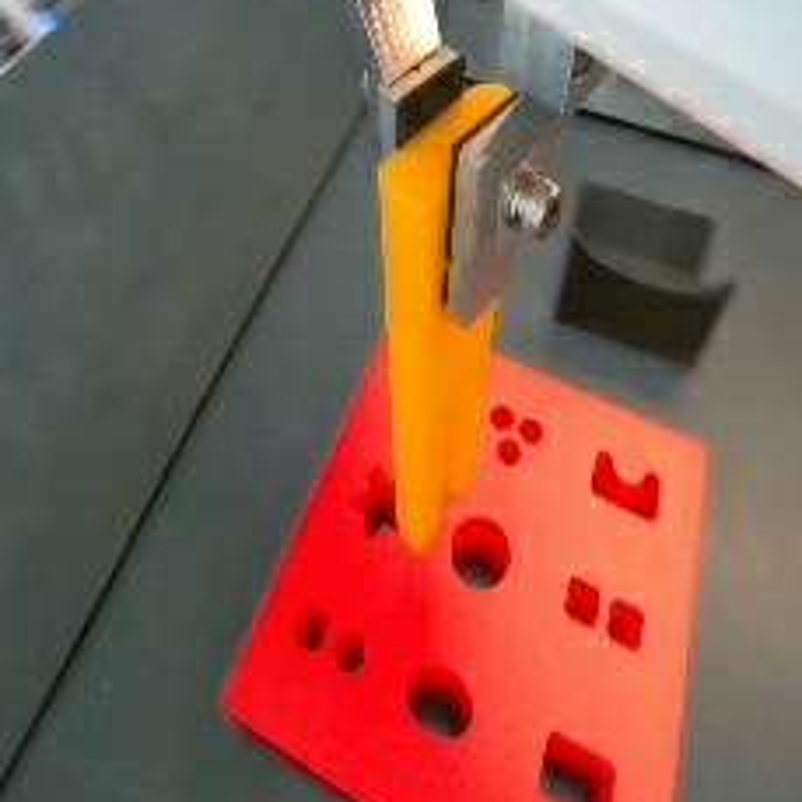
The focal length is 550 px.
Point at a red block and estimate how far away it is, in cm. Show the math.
Pixel: (534, 660)
Edge pixels: (280, 569), (691, 610)
Span in the image = √((691 - 280)² + (610 - 569)²) = 413 px
True span ≈ 24.2 cm
Distance = focal length · true span / span in the image = 550 · 24.2 / 413 = 32.2 cm
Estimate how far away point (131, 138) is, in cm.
41.5
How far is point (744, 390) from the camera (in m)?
0.444
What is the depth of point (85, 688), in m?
0.346
